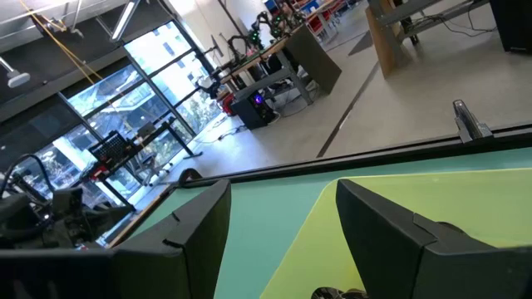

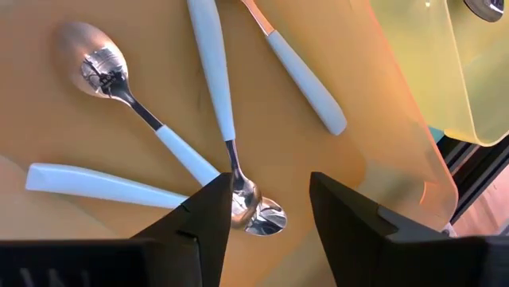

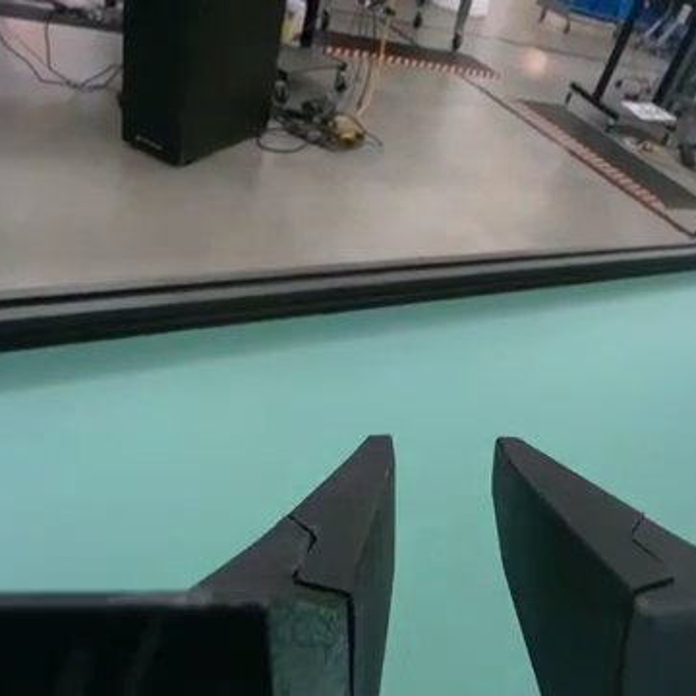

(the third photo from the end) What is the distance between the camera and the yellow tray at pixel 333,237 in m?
0.271 m
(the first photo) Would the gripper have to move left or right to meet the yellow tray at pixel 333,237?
right
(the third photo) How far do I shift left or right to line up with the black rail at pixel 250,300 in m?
left 0.076 m
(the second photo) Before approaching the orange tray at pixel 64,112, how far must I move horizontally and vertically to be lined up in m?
left 0.112 m, up 0.023 m
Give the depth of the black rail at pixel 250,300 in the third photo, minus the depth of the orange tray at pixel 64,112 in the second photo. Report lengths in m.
0.153 m
